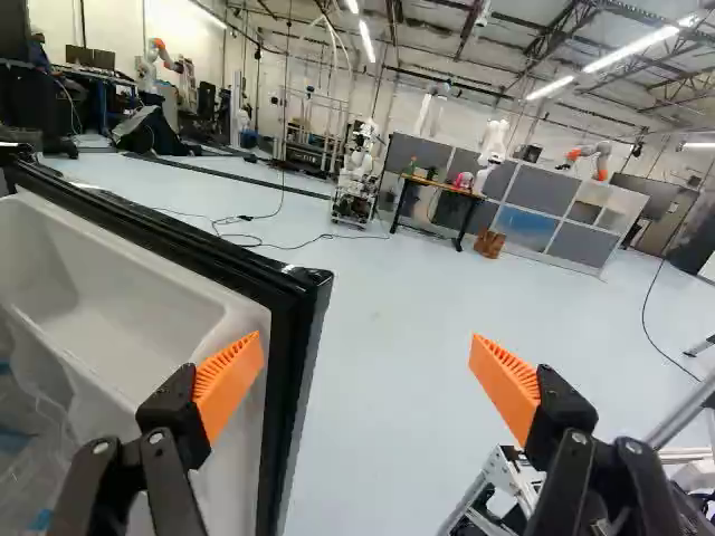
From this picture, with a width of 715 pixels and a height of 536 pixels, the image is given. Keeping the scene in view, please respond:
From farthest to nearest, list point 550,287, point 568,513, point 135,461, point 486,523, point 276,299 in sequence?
1. point 550,287
2. point 486,523
3. point 276,299
4. point 135,461
5. point 568,513

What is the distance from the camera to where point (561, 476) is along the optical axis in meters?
0.089

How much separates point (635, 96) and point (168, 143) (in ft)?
33.579

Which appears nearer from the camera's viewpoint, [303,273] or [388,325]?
[303,273]

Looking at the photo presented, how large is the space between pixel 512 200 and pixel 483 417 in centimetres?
328.6

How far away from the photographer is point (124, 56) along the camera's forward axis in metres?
5.141

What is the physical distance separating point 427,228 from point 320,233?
1744mm

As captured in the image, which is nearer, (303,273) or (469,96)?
(303,273)

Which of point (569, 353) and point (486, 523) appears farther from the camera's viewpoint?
point (569, 353)

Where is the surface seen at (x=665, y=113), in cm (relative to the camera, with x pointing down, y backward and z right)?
(-399.3, -606.0, 711.7)

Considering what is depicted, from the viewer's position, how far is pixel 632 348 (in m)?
2.127

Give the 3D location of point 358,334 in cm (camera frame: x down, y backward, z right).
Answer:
(31.5, -152.9, -5.8)

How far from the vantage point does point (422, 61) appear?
6.465 m

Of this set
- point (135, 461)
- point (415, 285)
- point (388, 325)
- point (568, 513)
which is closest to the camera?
point (568, 513)

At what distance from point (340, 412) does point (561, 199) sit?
4018mm

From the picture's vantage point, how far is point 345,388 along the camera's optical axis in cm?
118.3

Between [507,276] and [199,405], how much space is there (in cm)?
333.0

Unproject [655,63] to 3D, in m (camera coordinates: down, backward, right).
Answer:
(-4.320, -4.964, 5.713)

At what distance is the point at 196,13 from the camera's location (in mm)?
6039

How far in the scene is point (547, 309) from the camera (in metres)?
2.447

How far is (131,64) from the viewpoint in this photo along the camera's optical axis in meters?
5.307

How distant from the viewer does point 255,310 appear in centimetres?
22.7

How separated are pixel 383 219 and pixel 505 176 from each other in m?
1.706
